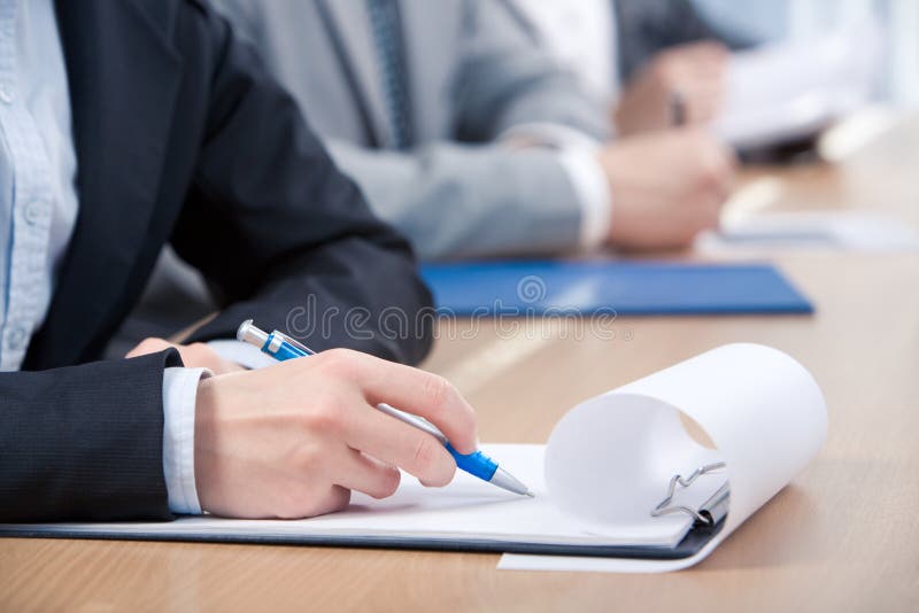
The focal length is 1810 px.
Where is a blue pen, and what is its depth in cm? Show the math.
Location: (462, 462)
Edge pixels: (239, 326), (531, 496)
Span in the image = √((531 − 239)² + (496 − 326)²) = 338 px
Real span ≈ 14.3 cm
Depth = focal length × real span ÷ span in the image = 1810 × 14.3 ÷ 338 = 76.6 cm
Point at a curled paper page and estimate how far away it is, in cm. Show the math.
Location: (659, 448)
Edge pixels: (499, 565), (816, 383)
Span in the image = √((816 − 499)² + (565 − 383)²) = 366 px
Real span ≈ 15.1 cm
Depth = focal length × real span ÷ span in the image = 1810 × 15.1 ÷ 366 = 74.7 cm
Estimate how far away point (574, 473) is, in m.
0.746
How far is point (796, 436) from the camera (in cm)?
75.6
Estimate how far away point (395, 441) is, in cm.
74.4
